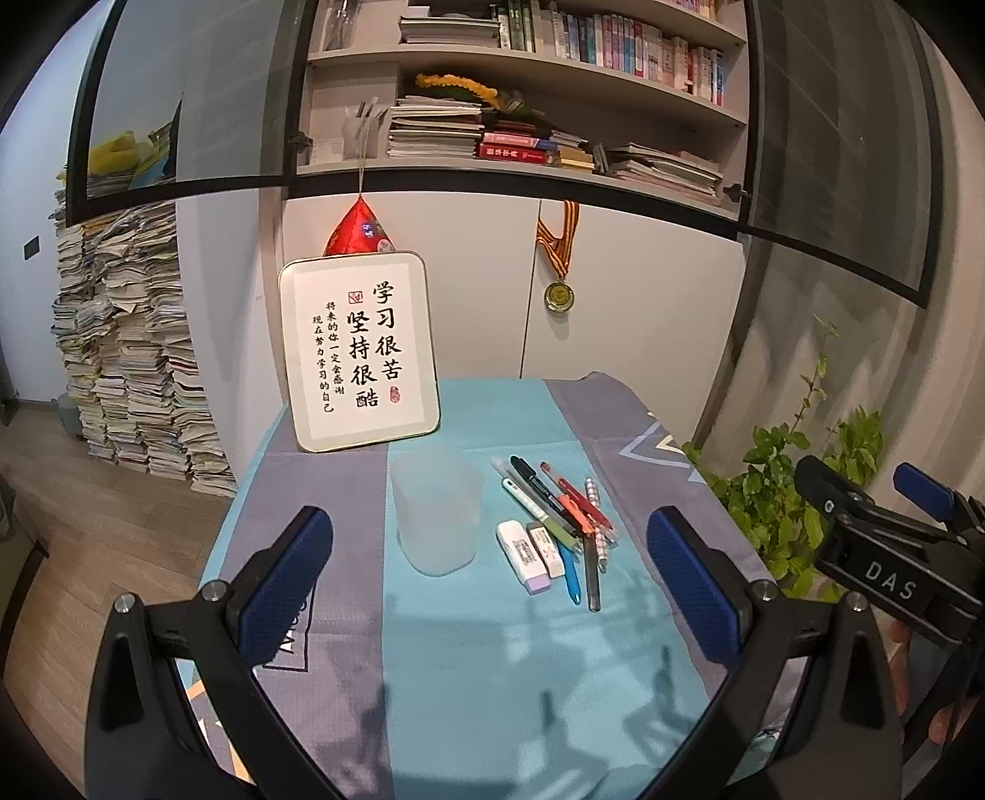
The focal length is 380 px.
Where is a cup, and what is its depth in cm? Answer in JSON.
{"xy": [439, 514], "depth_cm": 27.1}
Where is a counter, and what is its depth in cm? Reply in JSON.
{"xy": [468, 665], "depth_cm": 23.9}
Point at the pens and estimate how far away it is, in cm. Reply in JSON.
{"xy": [564, 511], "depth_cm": 37.5}
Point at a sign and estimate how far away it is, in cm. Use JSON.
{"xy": [361, 351], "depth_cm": 44.9}
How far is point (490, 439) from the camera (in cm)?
50.0
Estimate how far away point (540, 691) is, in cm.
22.2
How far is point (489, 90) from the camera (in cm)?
60.7
